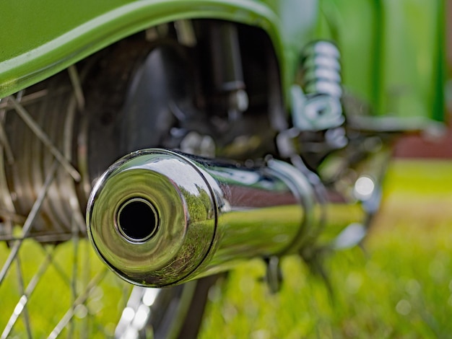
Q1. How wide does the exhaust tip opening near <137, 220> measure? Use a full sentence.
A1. The real-world width of the exhaust tip opening near <137, 220> is close to 23 mm.

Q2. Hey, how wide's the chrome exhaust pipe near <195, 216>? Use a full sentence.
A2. Width-wise, the chrome exhaust pipe near <195, 216> comes in at 65 mm.

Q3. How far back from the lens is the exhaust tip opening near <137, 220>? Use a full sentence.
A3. The distance from the camera to the exhaust tip opening near <137, 220> is 539 mm.

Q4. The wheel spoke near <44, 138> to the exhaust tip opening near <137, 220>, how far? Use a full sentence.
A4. The estimated distance from the exhaust tip opening near <137, 220> to the wheel spoke near <44, 138> is 151 mm.

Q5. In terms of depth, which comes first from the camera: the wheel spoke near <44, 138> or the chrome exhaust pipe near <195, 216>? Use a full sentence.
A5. Of the two, the wheel spoke near <44, 138> and the chrome exhaust pipe near <195, 216>, the one nearest the camera is the chrome exhaust pipe.

